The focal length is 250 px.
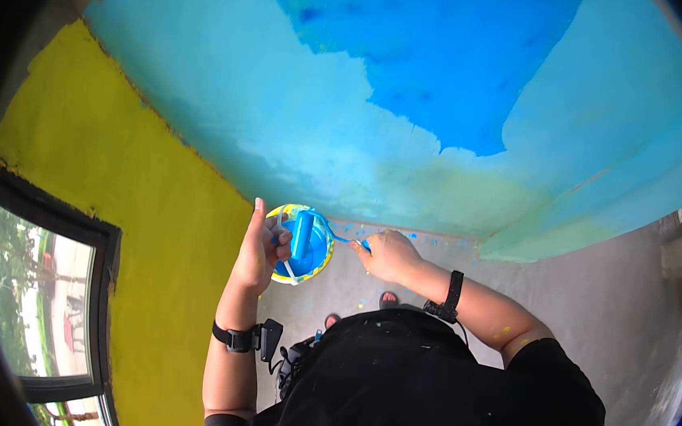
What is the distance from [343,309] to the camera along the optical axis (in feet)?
4.919

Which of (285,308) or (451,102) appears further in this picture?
(285,308)

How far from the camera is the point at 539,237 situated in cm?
108.9

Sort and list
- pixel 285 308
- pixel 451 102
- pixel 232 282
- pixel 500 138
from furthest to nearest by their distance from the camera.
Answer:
pixel 285 308 → pixel 500 138 → pixel 451 102 → pixel 232 282

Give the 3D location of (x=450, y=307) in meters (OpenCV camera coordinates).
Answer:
(0.177, 0.155, 0.356)

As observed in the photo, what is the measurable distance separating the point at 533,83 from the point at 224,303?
704 mm

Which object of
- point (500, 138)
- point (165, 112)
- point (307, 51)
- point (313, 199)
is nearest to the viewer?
point (307, 51)

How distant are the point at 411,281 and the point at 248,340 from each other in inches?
10.95

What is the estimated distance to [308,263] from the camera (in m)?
0.582

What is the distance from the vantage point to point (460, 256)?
1555 mm

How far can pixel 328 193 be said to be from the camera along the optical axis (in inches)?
48.67

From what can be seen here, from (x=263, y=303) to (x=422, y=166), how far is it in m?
1.315

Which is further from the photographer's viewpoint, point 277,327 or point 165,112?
point 165,112

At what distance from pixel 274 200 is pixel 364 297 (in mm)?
830

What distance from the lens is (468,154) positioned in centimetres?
67.8

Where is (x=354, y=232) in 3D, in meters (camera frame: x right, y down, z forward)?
(0.093, 0.135, 1.726)

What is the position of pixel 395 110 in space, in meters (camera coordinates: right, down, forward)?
(0.134, -0.263, 0.582)

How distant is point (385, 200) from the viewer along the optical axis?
1.195m

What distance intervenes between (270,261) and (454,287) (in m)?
0.304

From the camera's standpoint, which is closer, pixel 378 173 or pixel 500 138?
pixel 500 138

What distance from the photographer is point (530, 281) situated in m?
1.376

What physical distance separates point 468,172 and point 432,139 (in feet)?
0.796

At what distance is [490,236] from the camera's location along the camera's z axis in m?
1.333
